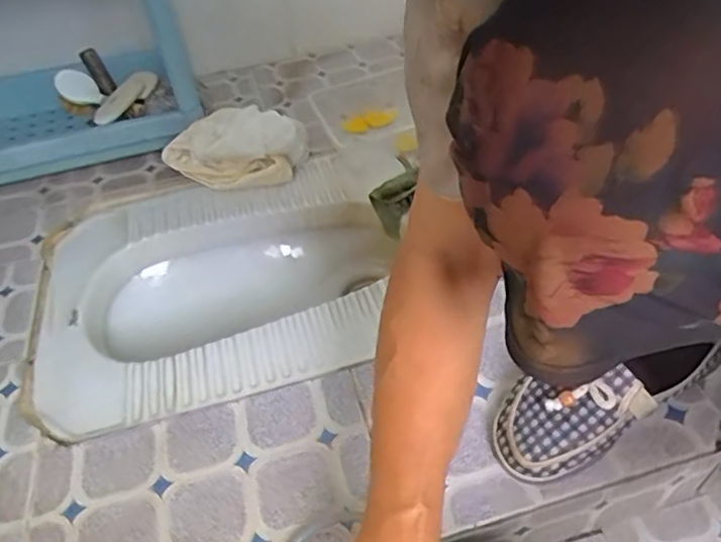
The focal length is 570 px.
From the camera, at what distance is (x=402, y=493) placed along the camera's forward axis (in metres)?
0.345

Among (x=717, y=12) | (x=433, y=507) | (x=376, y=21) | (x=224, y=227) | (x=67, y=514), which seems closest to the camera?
(x=717, y=12)

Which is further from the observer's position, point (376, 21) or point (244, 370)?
point (376, 21)

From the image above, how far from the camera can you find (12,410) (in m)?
0.568

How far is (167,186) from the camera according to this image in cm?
82.6

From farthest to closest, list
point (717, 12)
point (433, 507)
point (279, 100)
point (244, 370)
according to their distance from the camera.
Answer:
1. point (279, 100)
2. point (244, 370)
3. point (433, 507)
4. point (717, 12)

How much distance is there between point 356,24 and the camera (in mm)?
1165

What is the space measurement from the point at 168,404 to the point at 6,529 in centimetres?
16.3

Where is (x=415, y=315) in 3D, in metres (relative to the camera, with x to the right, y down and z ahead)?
(0.037, 0.030, 0.382)

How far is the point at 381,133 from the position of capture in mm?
831

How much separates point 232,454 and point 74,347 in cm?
27.8

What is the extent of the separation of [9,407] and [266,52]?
759 millimetres

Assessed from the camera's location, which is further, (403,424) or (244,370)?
(244,370)

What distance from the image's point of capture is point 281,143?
0.809m

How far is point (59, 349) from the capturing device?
657 millimetres

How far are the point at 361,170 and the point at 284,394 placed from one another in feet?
1.214

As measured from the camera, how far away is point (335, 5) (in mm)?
1120

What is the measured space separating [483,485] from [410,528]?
0.532ft

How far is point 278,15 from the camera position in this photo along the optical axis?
3.331ft

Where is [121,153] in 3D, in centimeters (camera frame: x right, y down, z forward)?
(-35.4, -17.4, 84.9)

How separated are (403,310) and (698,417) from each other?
11.98 inches

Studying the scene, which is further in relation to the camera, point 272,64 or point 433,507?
point 272,64

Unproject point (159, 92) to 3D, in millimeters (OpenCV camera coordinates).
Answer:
(-306, -270, 869)
